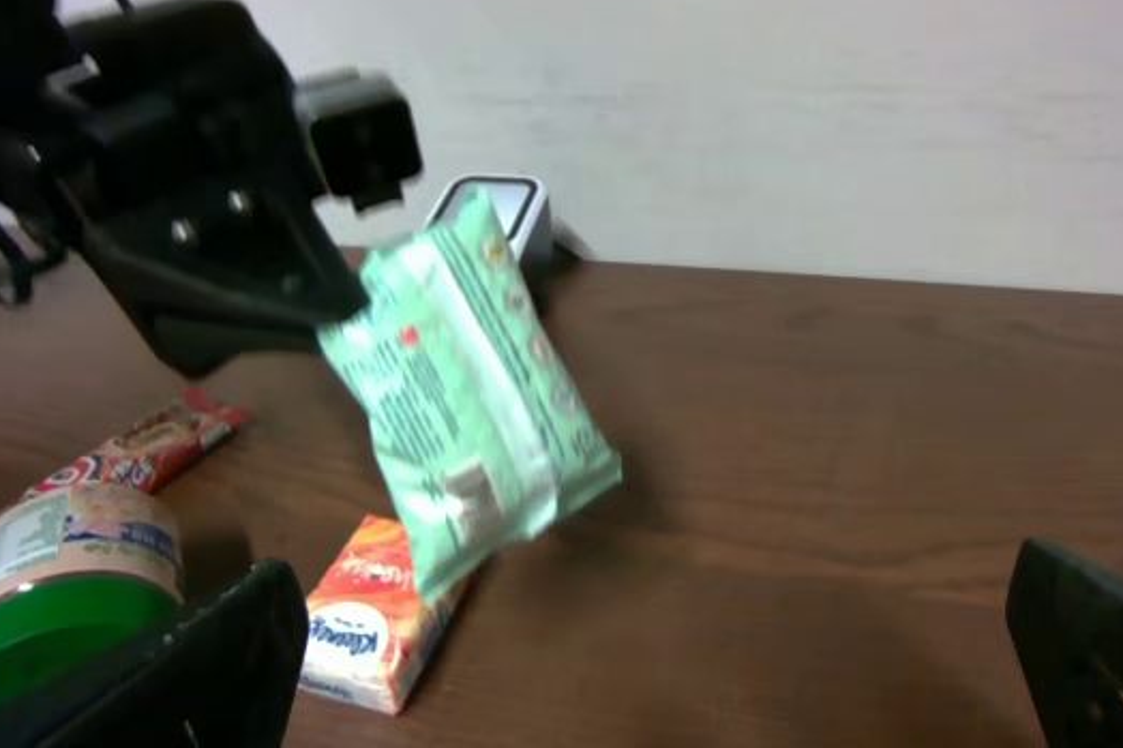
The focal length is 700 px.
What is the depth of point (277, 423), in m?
0.427
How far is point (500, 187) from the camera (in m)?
0.548
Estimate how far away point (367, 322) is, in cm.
21.8
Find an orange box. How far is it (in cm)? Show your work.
Location: (378, 631)
Opposite edges: (317, 587), (432, 650)
Span in the image = √((432 − 317)² + (650 − 587)²) = 131 px
Physical span ≈ 5.2 cm
Depth = focal length × physical span / span in the image = 700 × 5.2 / 131 = 27.8 cm
